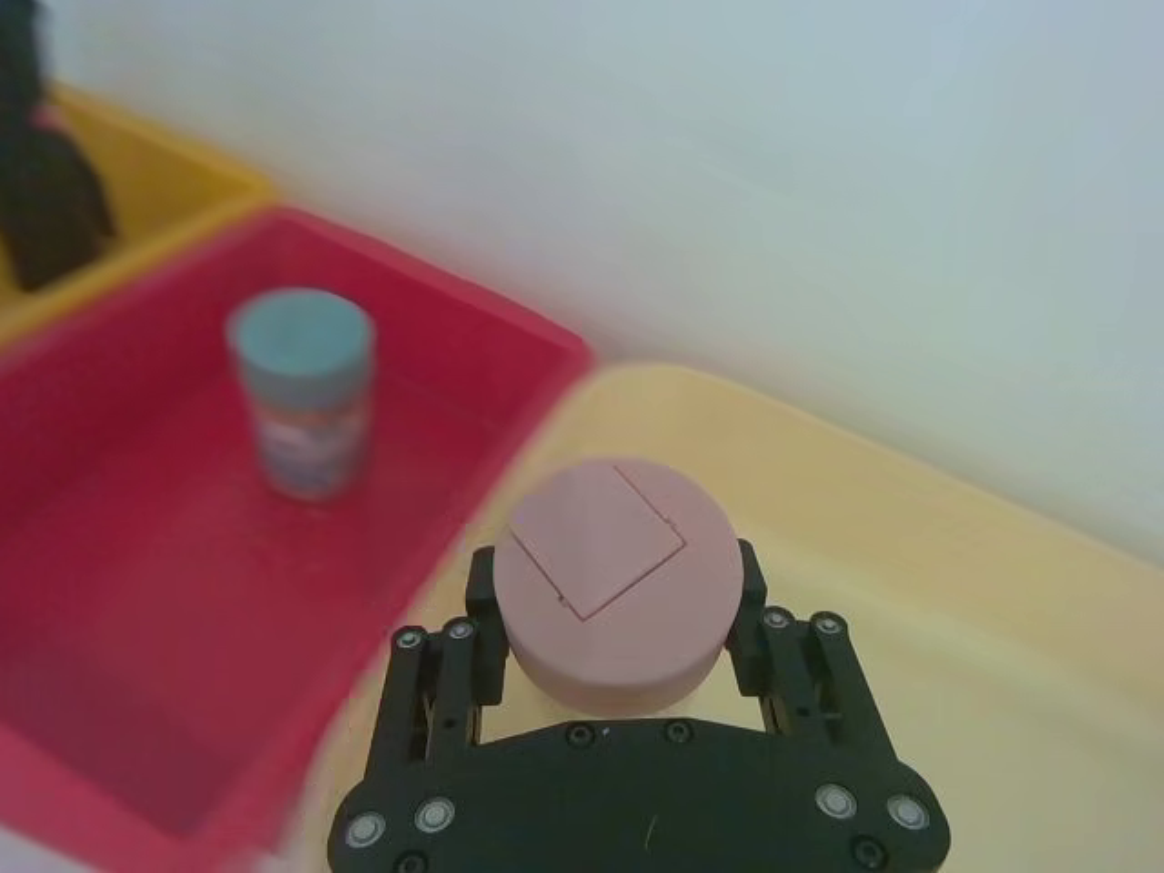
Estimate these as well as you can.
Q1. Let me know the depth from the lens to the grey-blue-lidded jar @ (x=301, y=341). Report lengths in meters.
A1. About 0.260 meters

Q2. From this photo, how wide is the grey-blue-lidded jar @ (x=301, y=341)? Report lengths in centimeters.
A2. About 4.4 centimeters

